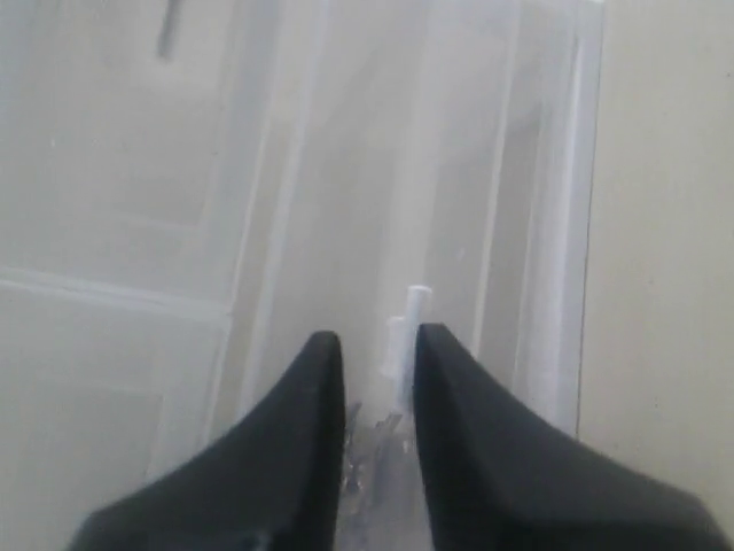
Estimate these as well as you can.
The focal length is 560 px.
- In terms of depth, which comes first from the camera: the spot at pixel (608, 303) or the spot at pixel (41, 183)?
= spot at pixel (41, 183)
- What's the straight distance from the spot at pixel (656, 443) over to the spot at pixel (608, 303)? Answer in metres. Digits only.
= 0.056
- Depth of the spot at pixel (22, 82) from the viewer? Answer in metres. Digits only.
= 0.179
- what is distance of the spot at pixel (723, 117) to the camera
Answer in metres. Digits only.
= 0.193
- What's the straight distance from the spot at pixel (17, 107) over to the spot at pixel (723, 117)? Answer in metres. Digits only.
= 0.230
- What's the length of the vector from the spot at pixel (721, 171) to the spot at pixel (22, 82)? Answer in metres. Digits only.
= 0.228
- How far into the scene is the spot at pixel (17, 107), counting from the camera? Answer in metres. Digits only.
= 0.178
